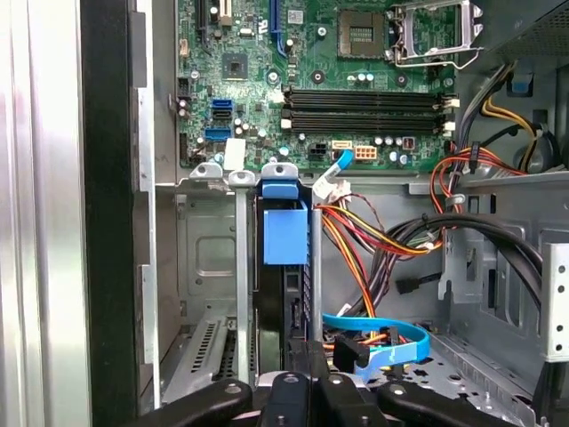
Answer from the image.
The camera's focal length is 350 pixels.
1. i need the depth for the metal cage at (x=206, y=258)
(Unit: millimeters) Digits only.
317
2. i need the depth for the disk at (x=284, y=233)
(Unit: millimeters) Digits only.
167
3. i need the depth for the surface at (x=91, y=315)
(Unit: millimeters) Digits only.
146
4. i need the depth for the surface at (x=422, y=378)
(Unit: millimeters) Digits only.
241
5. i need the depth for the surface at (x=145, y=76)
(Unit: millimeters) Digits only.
150
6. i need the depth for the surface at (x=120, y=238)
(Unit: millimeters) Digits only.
146
